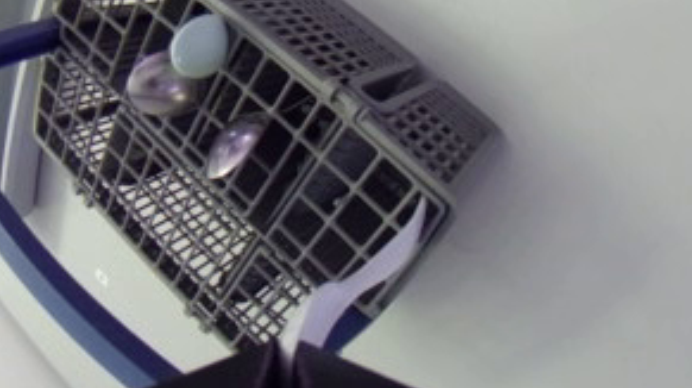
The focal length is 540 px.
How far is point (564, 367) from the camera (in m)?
0.30
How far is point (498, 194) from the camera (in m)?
0.29
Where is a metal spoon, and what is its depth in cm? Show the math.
Position in the image: (234, 146)
Opposite edges: (208, 170), (263, 115)
Apparent size = √((263 - 208)² + (170 - 115)²) = 78 px
Actual size ≈ 3.1 cm
Depth = focal length · actual size / apparent size = 540 · 3.1 / 78 = 21.5 cm
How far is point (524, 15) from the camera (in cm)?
24.9
